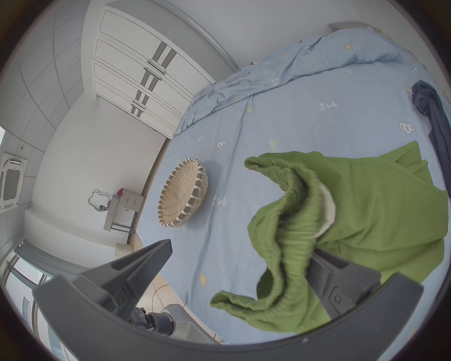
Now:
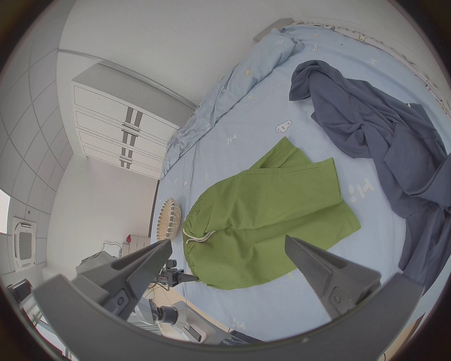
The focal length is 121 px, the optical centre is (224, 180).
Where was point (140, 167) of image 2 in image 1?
[151, 118]
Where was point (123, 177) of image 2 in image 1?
[131, 126]
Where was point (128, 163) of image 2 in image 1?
[140, 110]
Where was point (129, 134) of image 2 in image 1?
[151, 75]
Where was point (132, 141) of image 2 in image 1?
[152, 85]
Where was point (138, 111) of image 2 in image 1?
[172, 49]
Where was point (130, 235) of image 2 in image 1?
[122, 189]
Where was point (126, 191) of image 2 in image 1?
[130, 142]
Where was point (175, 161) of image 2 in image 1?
[205, 115]
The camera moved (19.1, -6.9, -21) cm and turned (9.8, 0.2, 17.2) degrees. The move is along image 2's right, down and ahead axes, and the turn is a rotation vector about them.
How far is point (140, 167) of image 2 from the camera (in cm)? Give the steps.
In image 1: (151, 118)
Lens distortion: too large to triangulate
Estimated depth: about 201.7 cm
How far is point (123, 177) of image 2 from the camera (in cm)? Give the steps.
In image 1: (131, 126)
Lens distortion: too large to triangulate
Estimated depth: about 267.5 cm
